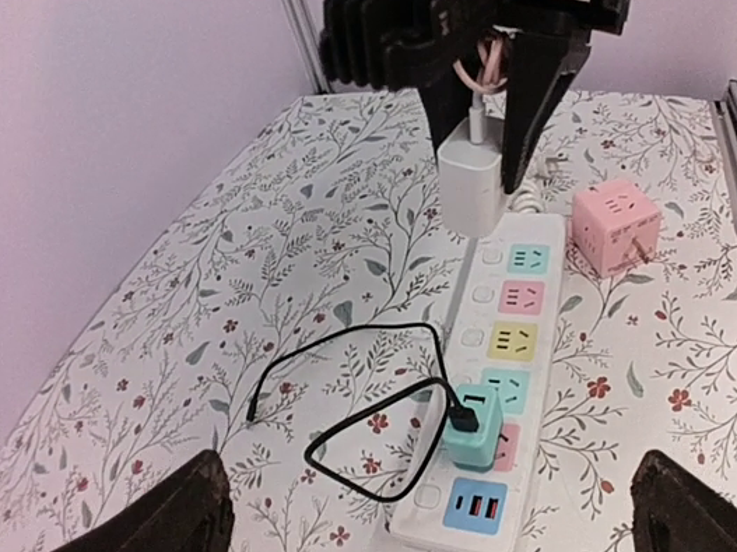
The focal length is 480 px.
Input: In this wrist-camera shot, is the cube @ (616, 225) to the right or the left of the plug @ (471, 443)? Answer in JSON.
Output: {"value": "right"}
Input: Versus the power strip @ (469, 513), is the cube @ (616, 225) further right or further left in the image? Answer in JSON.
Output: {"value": "right"}
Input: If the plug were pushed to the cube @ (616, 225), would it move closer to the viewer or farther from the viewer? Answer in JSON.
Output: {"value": "farther"}
